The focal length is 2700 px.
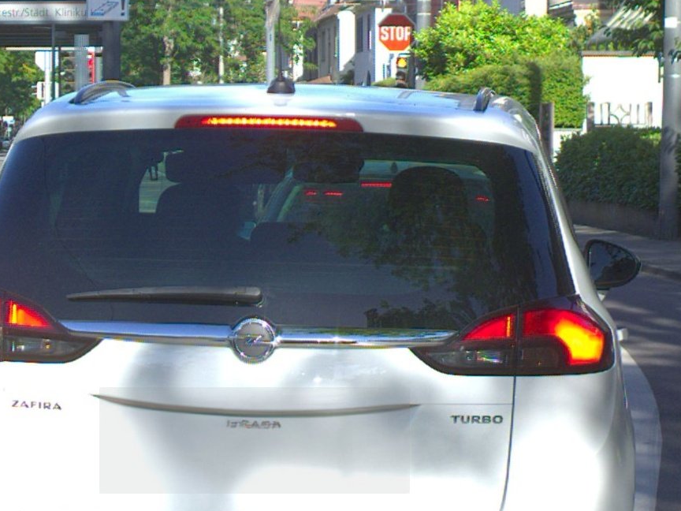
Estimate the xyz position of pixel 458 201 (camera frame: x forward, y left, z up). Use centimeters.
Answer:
(634, -28, 13)

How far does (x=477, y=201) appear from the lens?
6.37 m

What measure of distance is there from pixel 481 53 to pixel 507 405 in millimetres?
50788

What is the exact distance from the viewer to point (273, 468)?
6392 millimetres

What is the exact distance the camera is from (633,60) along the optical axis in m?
46.0

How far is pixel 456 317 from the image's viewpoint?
6431 mm

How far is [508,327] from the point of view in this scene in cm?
631

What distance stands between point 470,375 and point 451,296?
0.19m

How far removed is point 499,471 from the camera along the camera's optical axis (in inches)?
248

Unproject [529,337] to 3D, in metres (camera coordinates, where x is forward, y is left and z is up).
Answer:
(6.28, -0.44, -0.19)

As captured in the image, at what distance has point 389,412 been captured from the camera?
625cm

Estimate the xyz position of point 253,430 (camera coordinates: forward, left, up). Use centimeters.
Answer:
(635, 21, -41)

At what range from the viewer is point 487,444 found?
247 inches

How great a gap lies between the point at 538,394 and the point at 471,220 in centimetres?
43

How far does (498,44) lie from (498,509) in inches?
1993

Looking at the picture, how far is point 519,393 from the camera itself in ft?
20.4
